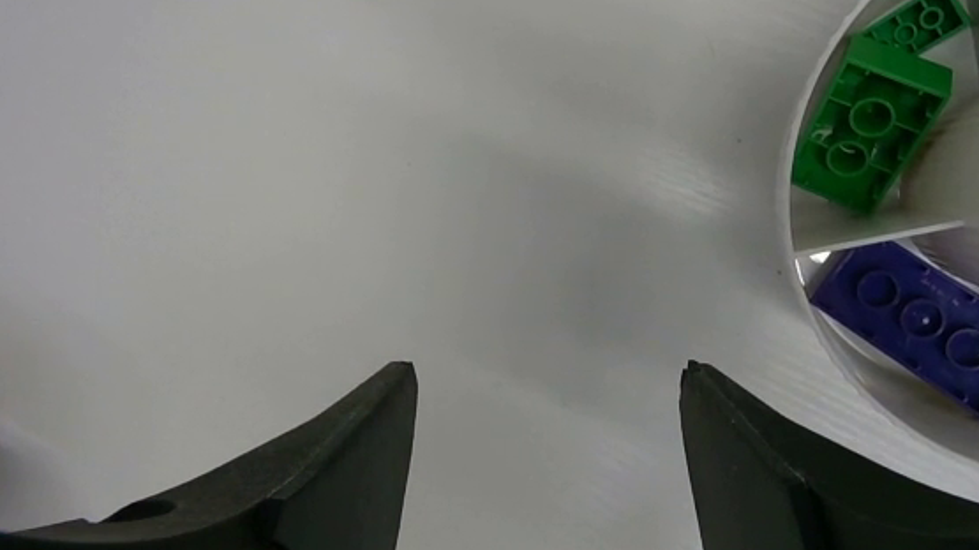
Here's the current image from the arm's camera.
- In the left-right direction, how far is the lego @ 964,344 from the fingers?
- 13.1cm to the right.
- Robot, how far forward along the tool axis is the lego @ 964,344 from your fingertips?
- About 4.4cm.
